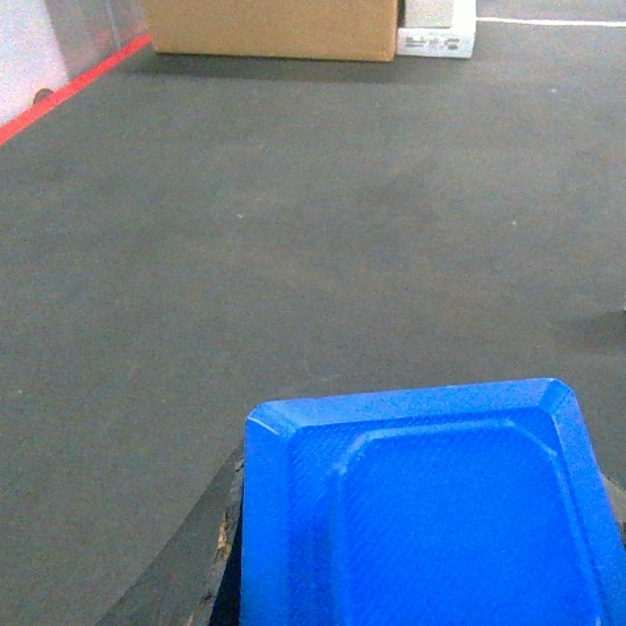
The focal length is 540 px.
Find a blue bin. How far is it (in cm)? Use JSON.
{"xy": [448, 504], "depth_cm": 6.6}
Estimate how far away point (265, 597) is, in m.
0.061
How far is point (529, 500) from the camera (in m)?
0.067
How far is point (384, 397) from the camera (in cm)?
7.3
